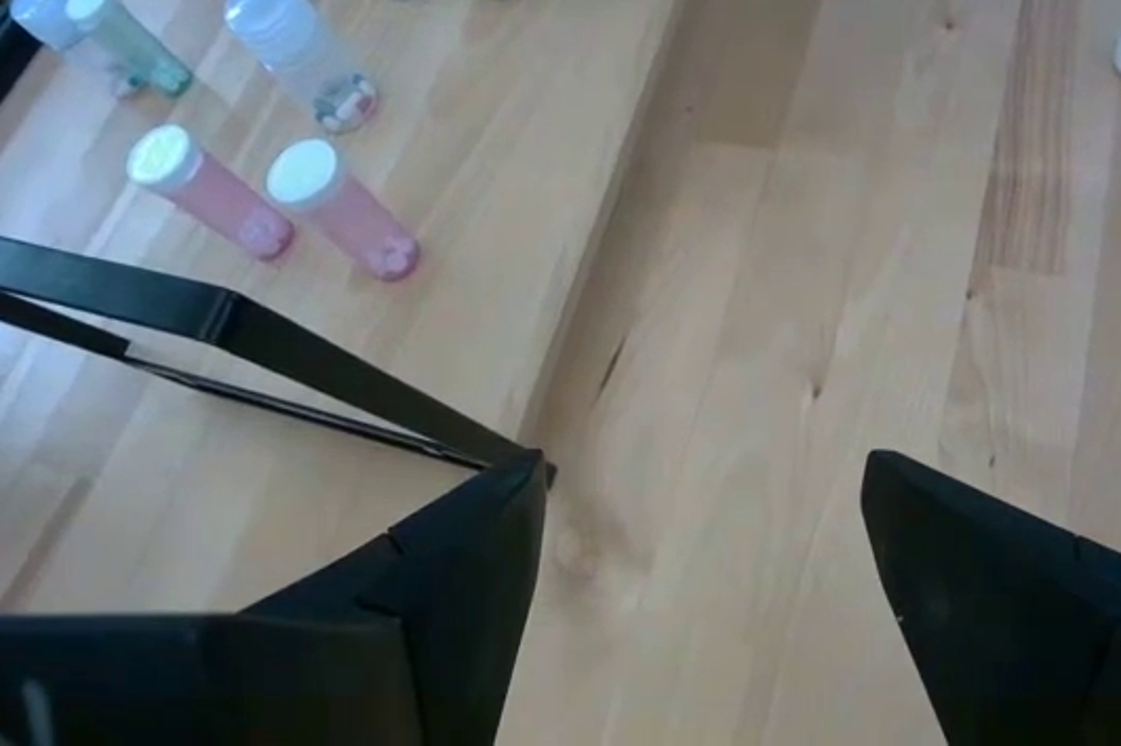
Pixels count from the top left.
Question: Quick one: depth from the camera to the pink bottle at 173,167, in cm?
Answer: 25.0

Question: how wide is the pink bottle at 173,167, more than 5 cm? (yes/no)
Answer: no

